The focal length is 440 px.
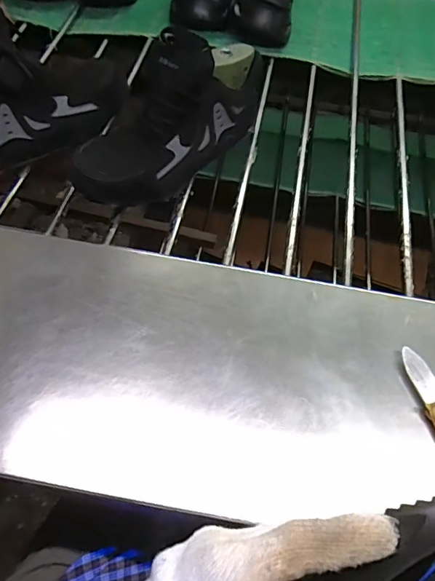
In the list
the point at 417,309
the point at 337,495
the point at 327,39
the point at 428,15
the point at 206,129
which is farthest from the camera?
the point at 428,15

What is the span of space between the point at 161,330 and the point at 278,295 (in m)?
0.123

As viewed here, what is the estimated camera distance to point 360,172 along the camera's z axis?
1.070 m

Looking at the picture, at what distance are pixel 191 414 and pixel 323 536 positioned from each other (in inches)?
6.79

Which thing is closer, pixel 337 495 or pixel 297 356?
pixel 337 495

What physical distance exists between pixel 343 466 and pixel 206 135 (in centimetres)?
39.9

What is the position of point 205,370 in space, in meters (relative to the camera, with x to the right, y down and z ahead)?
(-0.011, 0.073, 0.405)

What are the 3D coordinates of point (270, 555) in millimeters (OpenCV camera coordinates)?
(27, 137, 230)

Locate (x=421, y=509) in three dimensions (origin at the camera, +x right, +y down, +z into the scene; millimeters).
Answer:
(107, 114, 232)

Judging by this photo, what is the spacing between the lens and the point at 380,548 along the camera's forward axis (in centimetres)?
22.2

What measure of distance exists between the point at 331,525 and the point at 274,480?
13.0cm

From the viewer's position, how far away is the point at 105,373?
39.9 centimetres

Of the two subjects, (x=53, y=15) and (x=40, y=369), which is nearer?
(x=40, y=369)

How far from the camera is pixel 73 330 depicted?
1.377 feet

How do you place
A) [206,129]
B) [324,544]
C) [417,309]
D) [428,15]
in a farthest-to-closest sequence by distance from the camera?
[428,15] > [206,129] > [417,309] > [324,544]

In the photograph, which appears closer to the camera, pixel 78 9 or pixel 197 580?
pixel 197 580

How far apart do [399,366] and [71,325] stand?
0.312 meters

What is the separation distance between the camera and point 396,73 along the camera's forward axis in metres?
0.731

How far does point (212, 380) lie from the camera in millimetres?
400

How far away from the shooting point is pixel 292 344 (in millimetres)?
426

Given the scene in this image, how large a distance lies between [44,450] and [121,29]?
0.728 metres

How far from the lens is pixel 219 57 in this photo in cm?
53.2

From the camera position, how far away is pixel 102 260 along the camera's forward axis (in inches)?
18.15
